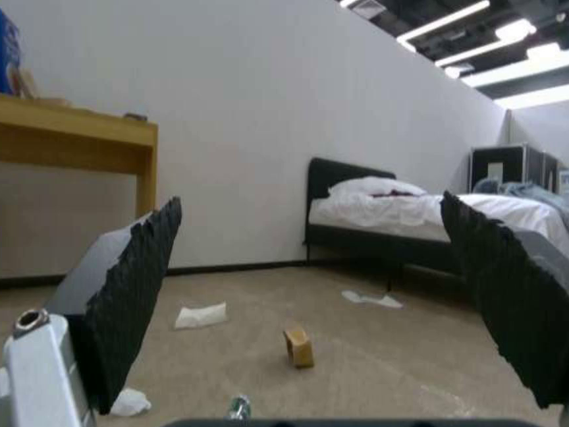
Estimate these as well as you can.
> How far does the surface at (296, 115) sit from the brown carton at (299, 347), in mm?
2189mm
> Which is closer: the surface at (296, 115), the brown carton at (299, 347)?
The brown carton at (299, 347)
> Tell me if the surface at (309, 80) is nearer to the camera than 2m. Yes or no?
No
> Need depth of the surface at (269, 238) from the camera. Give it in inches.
115in
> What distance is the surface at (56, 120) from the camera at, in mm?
1637mm
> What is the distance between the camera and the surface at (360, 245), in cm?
267cm
